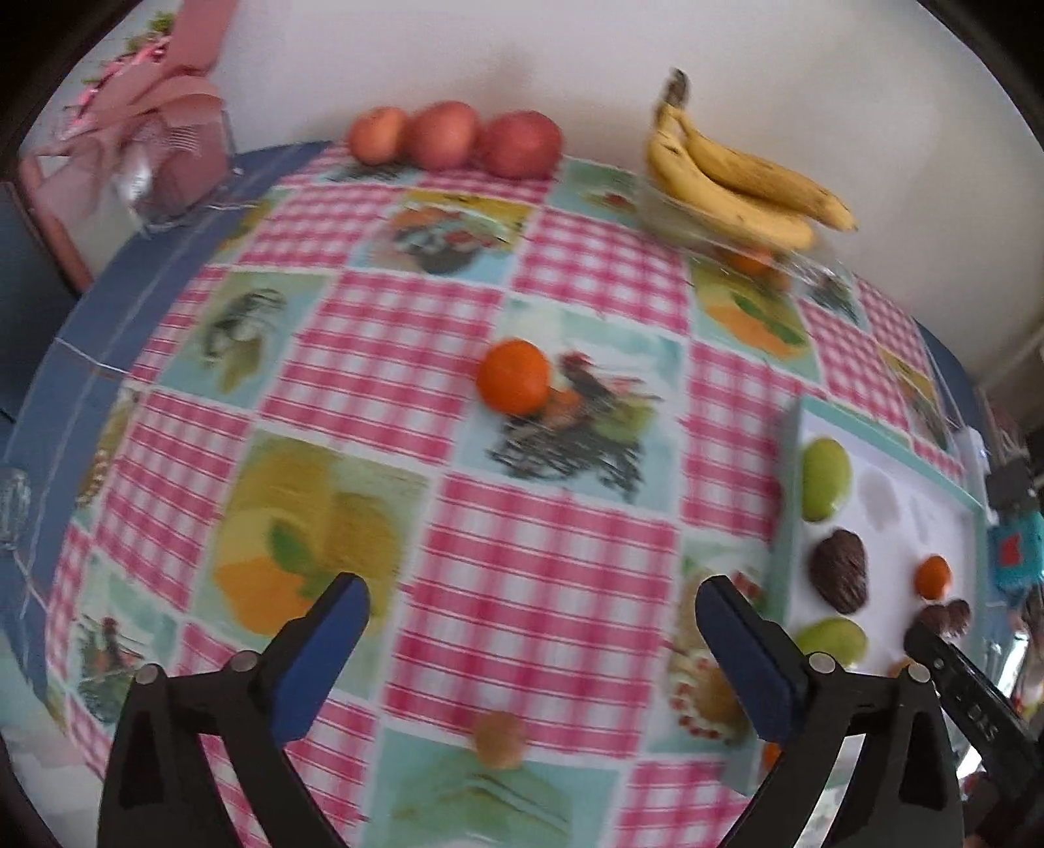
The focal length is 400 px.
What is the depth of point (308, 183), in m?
0.289
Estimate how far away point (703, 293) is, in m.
0.261
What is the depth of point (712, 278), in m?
0.274
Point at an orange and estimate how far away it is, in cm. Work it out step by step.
Location: (513, 381)
Edges: (513, 338), (513, 415)
Size in pixels = 415 − 338 = 77 px
Physical size ≈ 3.8 cm
Depth = focal length × physical size / size in pixels = 400 × 3.8 / 77 = 19.7 cm
